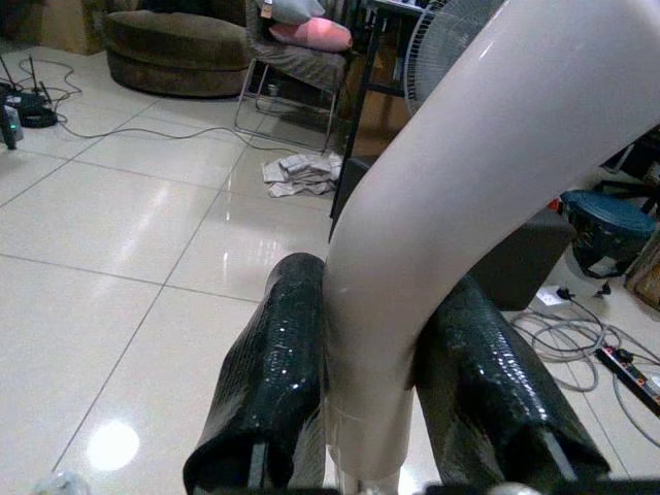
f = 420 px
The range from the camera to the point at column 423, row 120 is 2.5 inches.
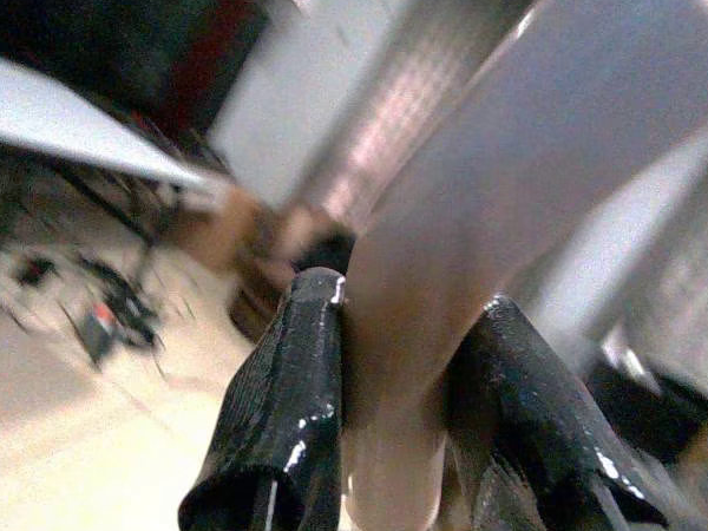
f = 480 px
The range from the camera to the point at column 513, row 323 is 2.7 inches.
